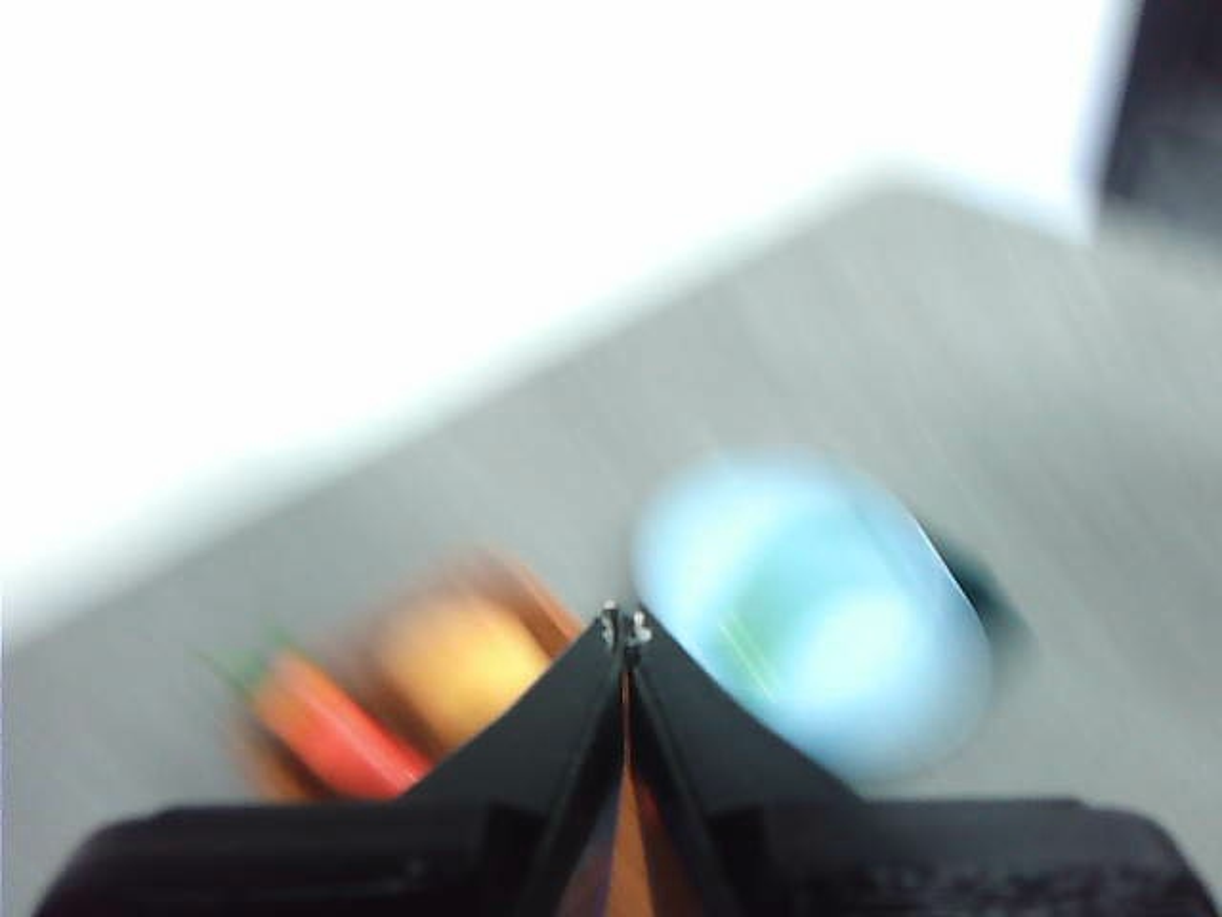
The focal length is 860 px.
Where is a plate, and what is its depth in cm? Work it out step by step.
Pixel: (810, 614)
Opposite edges: (687, 472), (953, 738)
Size in the image = sqrt((953 - 687)^2 + (738 - 472)^2) = 376 px
Actual size: about 27.7 cm
Distance from the camera = focal length * actual size / size in the image = 860 * 27.7 / 376 = 63.4 cm
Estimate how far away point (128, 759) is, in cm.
53.7
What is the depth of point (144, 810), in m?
0.513
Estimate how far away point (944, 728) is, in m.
0.524
